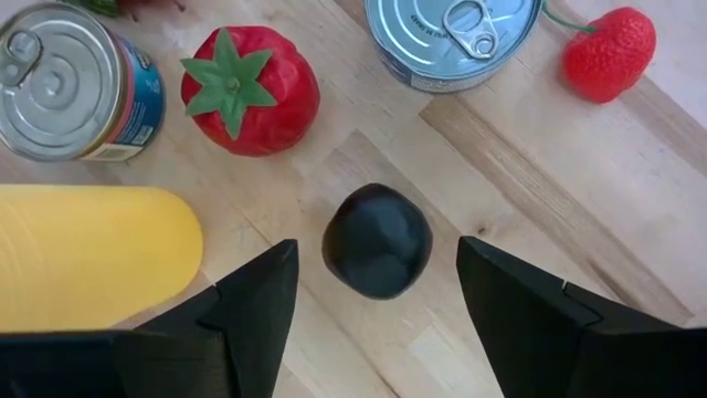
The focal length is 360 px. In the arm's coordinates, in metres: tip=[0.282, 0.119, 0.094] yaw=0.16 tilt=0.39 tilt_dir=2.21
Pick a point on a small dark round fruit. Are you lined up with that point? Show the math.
Small dark round fruit: at (377, 240)
Going straight down, the gripper lands at: (397, 235)
Gap right in the image ≈ -0.009 m
Gap up in the image ≈ -0.003 m
Image right, in the arm's axes = (cos(yaw), sin(yaw)) = (cos(0.16), sin(0.16)) = (0.987, 0.159)
Image up, in the arm's axes = (-sin(yaw), cos(yaw)) = (-0.159, 0.987)
Move = gap right × image right + gap up × image up = -0.009 × (0.987, 0.159) + (-0.003) × (-0.159, 0.987) = (-0.008, -0.004) m
New position = tip + move = (0.282, 0.119) + (-0.008, -0.004) = (0.274, 0.115) m
Length of the move = √((-0.008)² + (-0.004)²) = 0.009 m
Lined up (within 0.02 m)? 0.009 < 0.02, so yes
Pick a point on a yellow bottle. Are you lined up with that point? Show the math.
Yellow bottle: at (94, 249)
Going straight down, the gripper lands at: (397, 235)
Gap right in the image ≈ -0.119 m
Gap up in the image ≈ -0.004 m
Image right, in the arm's axes = (cos(yaw), sin(yaw)) = (cos(0.16), sin(0.16)) = (0.987, 0.159)
Image up, in the arm's axes = (-sin(yaw), cos(yaw)) = (-0.159, 0.987)
Move = gap right × image right + gap up × image up = -0.119 × (0.987, 0.159) + (-0.004) × (-0.159, 0.987) = (-0.117, -0.023) m
New position = tip + move = (0.282, 0.119) + (-0.117, -0.023) = (0.165, 0.096) m
Length of the move = √((-0.117)² + (-0.023)²) = 0.119 m
Lined up (within 0.02 m)? 0.119 ≥ 0.02, so no
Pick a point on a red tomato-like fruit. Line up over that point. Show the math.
Red tomato-like fruit: at (249, 90)
Going straight down, the gripper lands at: (397, 235)
Gap right in the image ≈ -0.066 m
Gap up in the image ≈ 0.064 m
Image right, in the arm's axes = (cos(yaw), sin(yaw)) = (cos(0.16), sin(0.16)) = (0.987, 0.159)
Image up, in the arm's axes = (-sin(yaw), cos(yaw)) = (-0.159, 0.987)
Move = gap right × image right + gap up × image up = -0.066 × (0.987, 0.159) + 0.064 × (-0.159, 0.987) = (-0.075, 0.053) m
New position = tip + move = (0.282, 0.119) + (-0.075, 0.053) = (0.207, 0.172) m
Length of the move = √((-0.075)² + 0.053²) = 0.092 m
Lined up before moving (within 0.02 m)? 0.092 ≥ 0.02, so no
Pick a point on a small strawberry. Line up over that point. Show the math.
Small strawberry: at (610, 55)
Going straight down, the gripper lands at: (397, 235)
Gap right in the image ≈ 0.099 m
Gap up in the image ≈ 0.083 m
Image right, in the arm's axes = (cos(yaw), sin(yaw)) = (cos(0.16), sin(0.16)) = (0.987, 0.159)
Image up, in the arm's axes = (-sin(yaw), cos(yaw)) = (-0.159, 0.987)
Move = gap right × image right + gap up × image up = 0.099 × (0.987, 0.159) + 0.083 × (-0.159, 0.987) = (0.085, 0.098) m
New position = tip + move = (0.282, 0.119) + (0.085, 0.098) = (0.367, 0.217) m
Length of the move = √(0.085² + 0.098²) = 0.130 m
Lined up before moving (within 0.02 m)? 0.130 ≥ 0.02, so no
